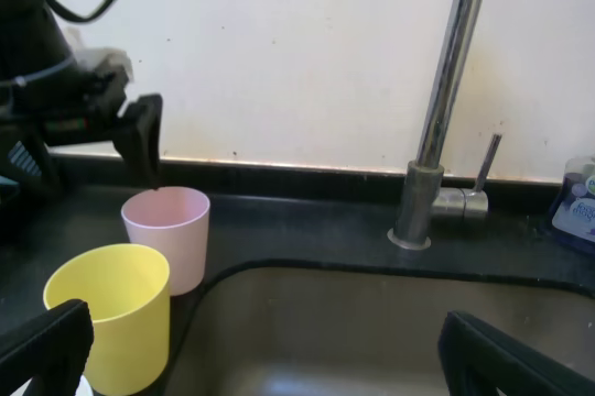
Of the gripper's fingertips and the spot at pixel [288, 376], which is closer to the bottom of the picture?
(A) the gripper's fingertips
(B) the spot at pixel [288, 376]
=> (B) the spot at pixel [288, 376]
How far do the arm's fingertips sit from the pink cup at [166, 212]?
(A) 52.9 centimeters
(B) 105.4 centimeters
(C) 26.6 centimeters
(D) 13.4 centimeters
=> (C) 26.6 centimeters
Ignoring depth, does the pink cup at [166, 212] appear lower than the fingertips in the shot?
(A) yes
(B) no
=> (B) no
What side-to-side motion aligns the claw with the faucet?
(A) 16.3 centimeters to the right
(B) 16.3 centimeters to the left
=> (A) 16.3 centimeters to the right
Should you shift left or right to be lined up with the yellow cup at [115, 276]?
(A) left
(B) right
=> (A) left
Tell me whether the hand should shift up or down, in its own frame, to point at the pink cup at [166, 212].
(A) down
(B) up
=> (A) down
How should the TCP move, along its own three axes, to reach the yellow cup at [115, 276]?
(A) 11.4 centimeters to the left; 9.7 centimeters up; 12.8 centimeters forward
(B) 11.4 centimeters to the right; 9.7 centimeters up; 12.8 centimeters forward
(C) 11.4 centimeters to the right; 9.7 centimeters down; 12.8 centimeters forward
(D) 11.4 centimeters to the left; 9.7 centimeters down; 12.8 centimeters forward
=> (D) 11.4 centimeters to the left; 9.7 centimeters down; 12.8 centimeters forward
